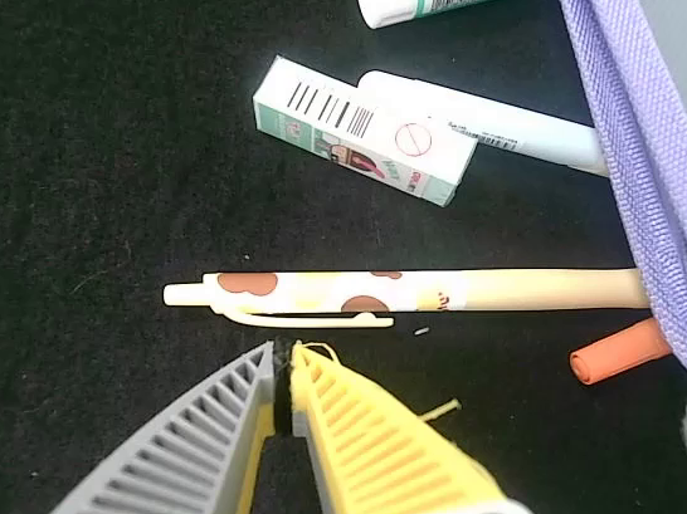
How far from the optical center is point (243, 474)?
0.338 feet

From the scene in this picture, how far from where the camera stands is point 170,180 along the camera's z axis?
170mm

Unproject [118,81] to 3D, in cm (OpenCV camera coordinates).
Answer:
(-7.0, -5.5, 17.9)

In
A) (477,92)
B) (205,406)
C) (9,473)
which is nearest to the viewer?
(205,406)

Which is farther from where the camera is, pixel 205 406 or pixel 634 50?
pixel 634 50

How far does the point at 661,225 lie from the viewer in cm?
15.4

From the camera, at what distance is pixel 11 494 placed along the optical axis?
0.475 ft

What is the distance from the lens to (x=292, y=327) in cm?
15.8

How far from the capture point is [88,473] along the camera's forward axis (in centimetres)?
14.7

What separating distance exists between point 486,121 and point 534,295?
2.09 inches

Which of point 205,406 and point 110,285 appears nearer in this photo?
point 205,406

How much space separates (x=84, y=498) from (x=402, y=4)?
0.525ft

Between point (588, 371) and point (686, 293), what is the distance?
0.104 ft

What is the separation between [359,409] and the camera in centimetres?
11.1

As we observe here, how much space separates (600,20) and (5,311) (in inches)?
7.25

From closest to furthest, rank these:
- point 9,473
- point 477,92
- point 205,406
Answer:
point 205,406 < point 9,473 < point 477,92

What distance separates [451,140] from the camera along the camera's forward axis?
0.532 ft

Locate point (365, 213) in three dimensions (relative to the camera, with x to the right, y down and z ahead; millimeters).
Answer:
(7, -13, 169)

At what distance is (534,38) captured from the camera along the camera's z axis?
18.7 centimetres

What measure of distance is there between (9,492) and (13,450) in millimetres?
10

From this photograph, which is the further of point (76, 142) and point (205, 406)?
point (76, 142)

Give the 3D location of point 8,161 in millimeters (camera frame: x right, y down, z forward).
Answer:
(-99, -28, 170)

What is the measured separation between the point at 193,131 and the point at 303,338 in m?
0.072
